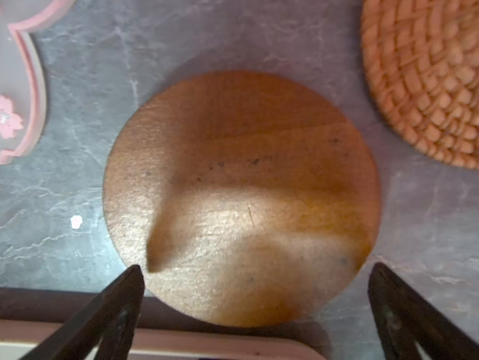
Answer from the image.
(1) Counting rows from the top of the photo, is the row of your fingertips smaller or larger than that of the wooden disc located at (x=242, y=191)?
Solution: larger
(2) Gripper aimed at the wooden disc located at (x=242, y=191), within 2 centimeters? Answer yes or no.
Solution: no
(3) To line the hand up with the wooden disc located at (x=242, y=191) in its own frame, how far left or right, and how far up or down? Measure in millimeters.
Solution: left 5 millimeters, up 35 millimeters
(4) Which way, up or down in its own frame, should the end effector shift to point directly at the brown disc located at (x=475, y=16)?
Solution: up
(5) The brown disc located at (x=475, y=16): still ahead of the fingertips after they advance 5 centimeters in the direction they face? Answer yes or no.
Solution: no
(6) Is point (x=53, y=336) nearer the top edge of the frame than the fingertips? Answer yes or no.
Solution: no
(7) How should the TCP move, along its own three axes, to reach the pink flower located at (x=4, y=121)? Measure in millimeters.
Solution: left 99 millimeters, up 56 millimeters, forward 23 millimeters
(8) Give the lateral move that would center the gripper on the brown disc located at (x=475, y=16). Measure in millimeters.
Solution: right 71 millimeters
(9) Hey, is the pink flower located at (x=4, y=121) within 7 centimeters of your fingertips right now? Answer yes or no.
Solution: no
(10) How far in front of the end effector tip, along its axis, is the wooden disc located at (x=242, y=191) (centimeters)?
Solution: 1.0 centimeters
